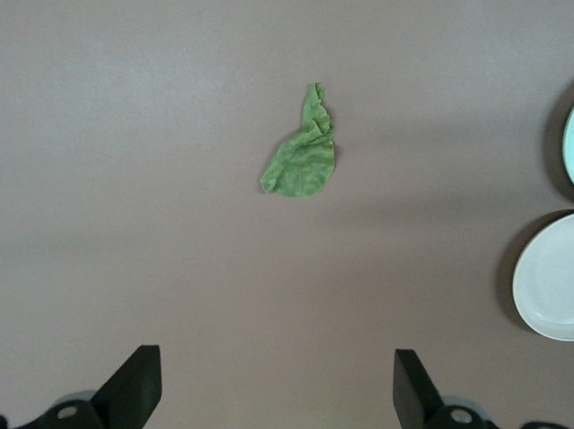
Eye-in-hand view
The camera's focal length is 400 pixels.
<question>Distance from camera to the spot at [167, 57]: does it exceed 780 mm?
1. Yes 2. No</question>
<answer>2. No</answer>
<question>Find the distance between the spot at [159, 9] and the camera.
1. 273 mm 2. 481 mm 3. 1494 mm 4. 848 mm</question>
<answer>2. 481 mm</answer>
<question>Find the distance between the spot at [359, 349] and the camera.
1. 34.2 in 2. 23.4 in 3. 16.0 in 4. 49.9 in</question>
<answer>2. 23.4 in</answer>
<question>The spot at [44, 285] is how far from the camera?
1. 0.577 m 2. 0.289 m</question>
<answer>1. 0.577 m</answer>
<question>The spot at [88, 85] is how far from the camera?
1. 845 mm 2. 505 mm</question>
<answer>2. 505 mm</answer>
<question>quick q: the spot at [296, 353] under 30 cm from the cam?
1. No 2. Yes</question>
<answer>1. No</answer>
